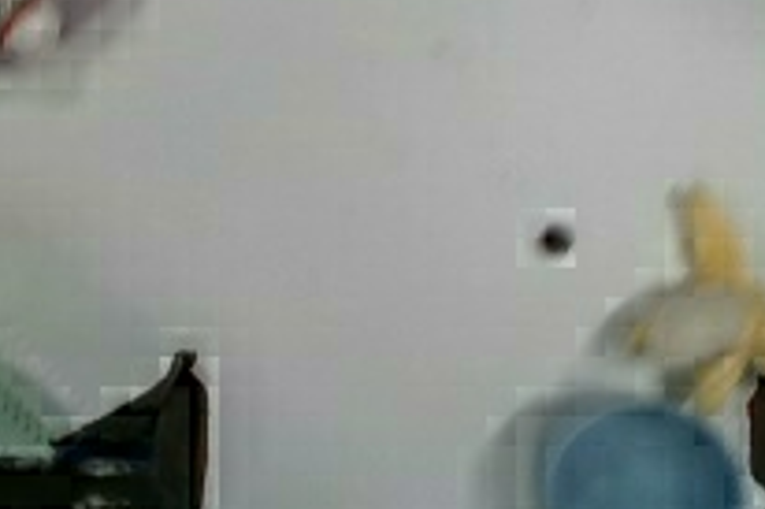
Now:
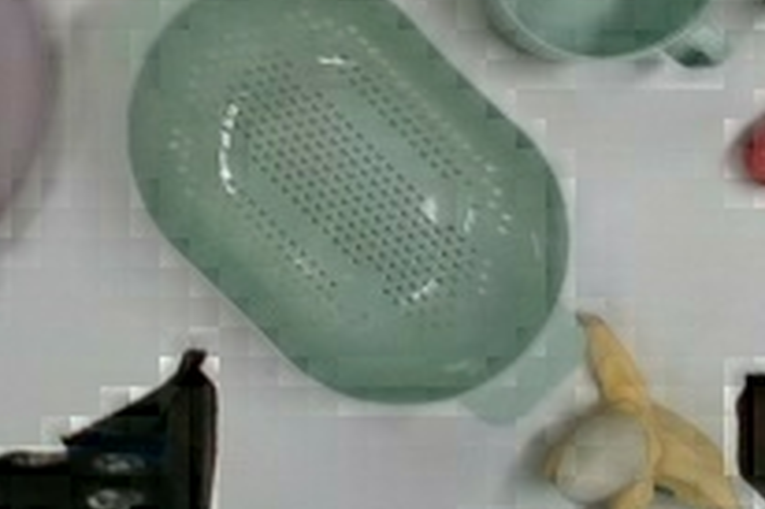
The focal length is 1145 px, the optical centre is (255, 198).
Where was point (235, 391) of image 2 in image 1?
out of view
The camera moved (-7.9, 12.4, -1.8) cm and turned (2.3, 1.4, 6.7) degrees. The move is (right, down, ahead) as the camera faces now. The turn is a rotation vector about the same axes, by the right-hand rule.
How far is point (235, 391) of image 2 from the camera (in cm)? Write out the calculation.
Same point in image 1: out of view, so can't triangulate
Estimated depth ≈ 62.2 cm
